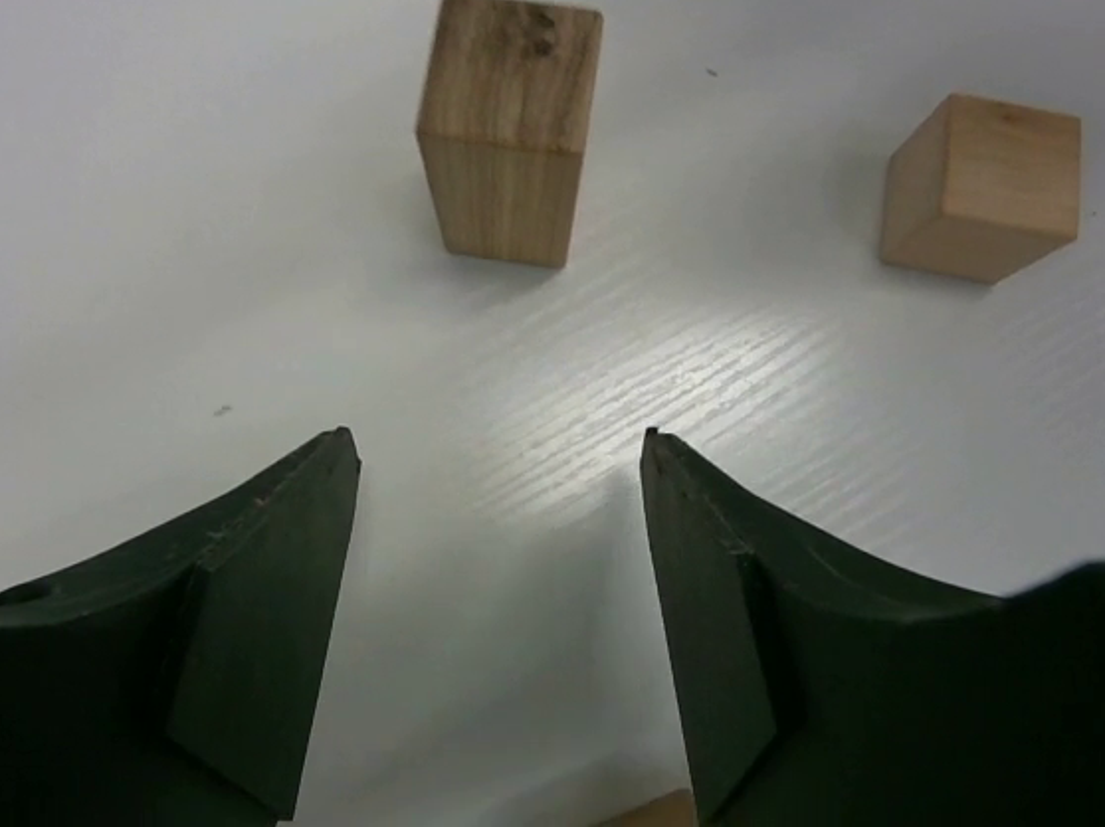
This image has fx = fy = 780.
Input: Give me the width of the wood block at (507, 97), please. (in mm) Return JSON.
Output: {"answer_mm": 29}
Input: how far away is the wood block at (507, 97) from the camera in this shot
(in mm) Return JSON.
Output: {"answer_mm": 134}
